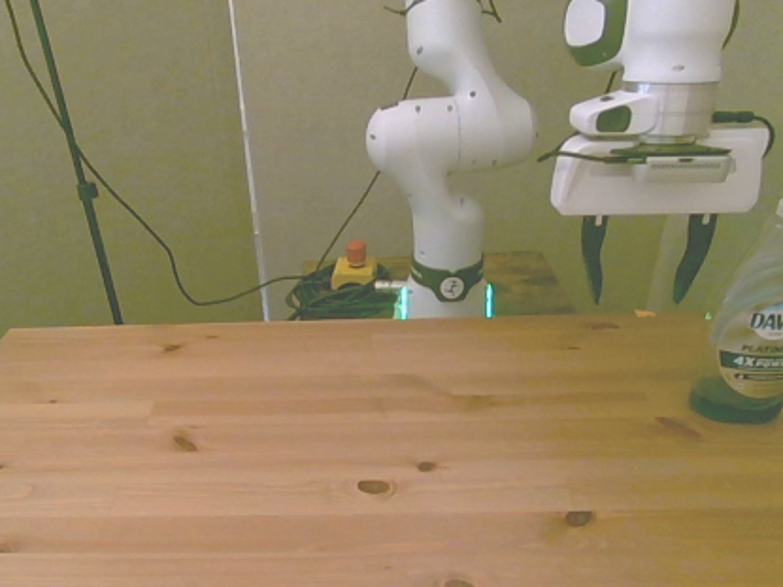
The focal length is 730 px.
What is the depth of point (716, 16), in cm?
63.3
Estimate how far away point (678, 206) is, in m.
0.730
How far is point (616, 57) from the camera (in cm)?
70.7
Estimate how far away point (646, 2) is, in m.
0.653
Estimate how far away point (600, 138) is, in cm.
69.8
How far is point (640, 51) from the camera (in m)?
0.674
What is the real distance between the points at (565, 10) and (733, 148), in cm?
21.7
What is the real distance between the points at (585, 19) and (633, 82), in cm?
8.4
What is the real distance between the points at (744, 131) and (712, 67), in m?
0.084
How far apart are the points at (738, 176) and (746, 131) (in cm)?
4.2
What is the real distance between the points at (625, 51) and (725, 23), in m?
0.086
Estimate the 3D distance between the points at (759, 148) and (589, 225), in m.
0.166
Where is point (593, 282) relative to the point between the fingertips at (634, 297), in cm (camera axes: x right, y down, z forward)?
-5.0, -1.4, -1.5
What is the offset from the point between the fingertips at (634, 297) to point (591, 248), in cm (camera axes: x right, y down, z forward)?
-5.8, -4.7, -3.1
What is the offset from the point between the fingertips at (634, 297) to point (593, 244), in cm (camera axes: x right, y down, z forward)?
-5.6, -5.1, -3.3
